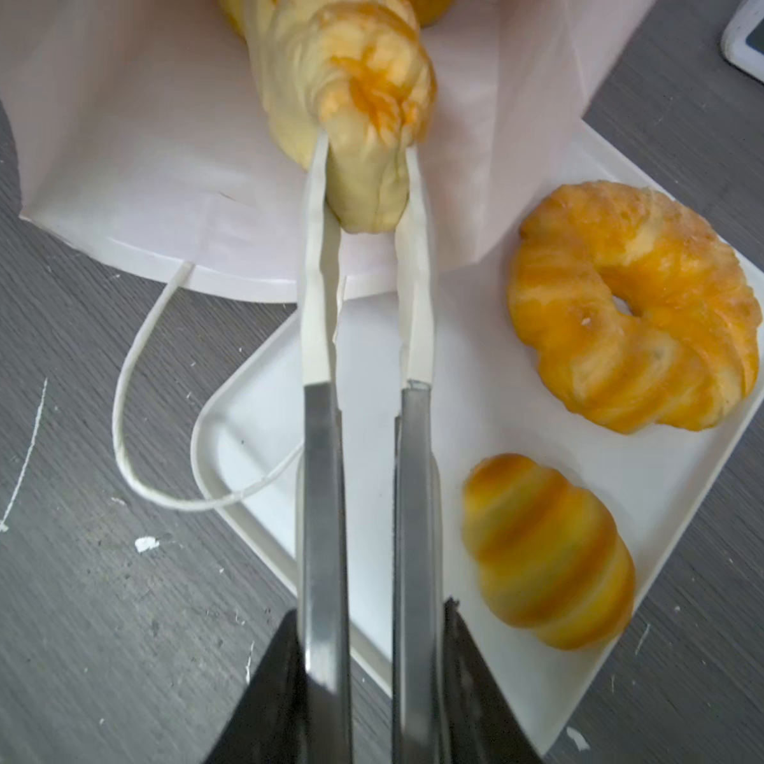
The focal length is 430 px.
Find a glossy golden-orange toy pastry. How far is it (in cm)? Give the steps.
Location: (663, 364)
Endpoints: (508, 299), (762, 317)
Span in pixels = √((762 - 508)² + (317 - 299)²) = 255 px
Actual span ≈ 13.3 cm
Distance = focal length × actual span / span in pixels = 430 × 13.3 / 255 = 22.4 cm
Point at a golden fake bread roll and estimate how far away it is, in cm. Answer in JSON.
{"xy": [341, 67], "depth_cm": 12.2}
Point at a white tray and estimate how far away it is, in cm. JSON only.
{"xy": [650, 473], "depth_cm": 23.8}
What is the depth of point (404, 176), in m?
0.126
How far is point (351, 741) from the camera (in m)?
0.069
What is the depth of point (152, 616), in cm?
20.5
